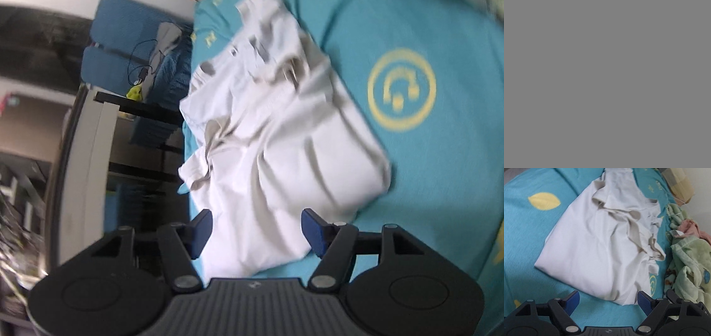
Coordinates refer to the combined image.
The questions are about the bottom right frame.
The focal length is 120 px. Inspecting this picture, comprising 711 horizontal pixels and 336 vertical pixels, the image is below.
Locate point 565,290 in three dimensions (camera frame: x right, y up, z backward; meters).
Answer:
(-0.070, -0.061, -0.186)

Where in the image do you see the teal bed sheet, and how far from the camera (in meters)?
(508,230), 0.142 meters

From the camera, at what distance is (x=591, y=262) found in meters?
0.197

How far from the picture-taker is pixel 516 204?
15.6cm

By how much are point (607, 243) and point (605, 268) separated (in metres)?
0.055

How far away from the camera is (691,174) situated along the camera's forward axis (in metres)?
0.841

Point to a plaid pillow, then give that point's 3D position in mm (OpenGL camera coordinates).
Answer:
(672,169), at (525, 697, -753)

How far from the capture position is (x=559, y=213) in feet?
0.673

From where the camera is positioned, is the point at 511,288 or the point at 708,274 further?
the point at 708,274

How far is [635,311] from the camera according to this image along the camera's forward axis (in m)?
0.299

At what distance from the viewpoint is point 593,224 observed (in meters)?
0.222

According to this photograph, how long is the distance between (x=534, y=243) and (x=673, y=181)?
1099 millimetres

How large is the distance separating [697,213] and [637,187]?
1328 millimetres

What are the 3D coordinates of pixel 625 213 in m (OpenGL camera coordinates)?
(0.041, 0.087, -0.270)

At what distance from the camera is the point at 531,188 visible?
18.0 cm

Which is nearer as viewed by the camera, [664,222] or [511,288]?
[511,288]

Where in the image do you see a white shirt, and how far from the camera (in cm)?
(600,240), 23.0 cm

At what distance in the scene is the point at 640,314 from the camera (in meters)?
0.315

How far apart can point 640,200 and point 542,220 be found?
307 millimetres

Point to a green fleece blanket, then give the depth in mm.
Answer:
[695, 267], 401 mm

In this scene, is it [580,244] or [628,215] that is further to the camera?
[628,215]
